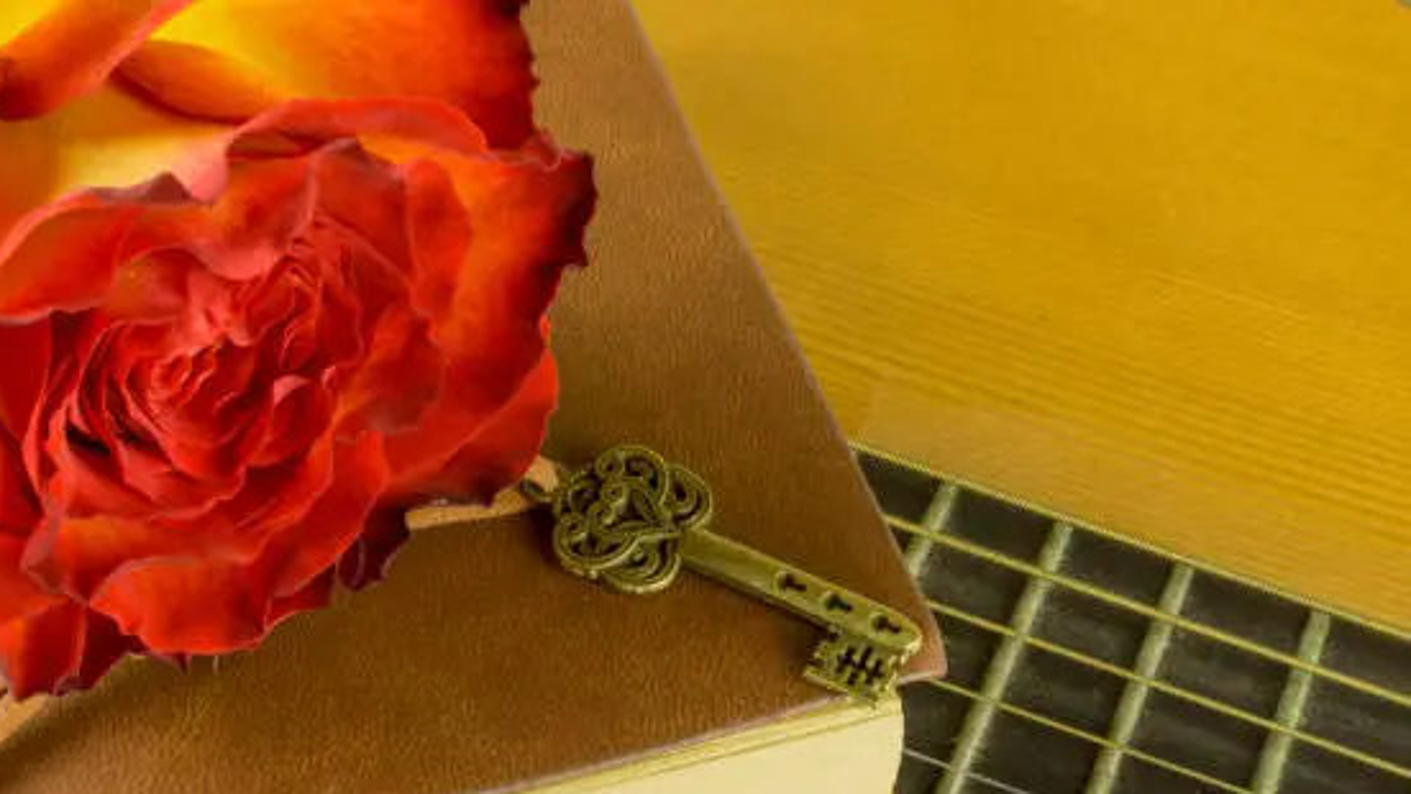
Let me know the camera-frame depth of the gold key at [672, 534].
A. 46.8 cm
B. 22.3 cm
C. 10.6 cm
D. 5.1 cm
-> A
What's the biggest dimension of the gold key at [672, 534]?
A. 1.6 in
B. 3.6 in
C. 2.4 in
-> C
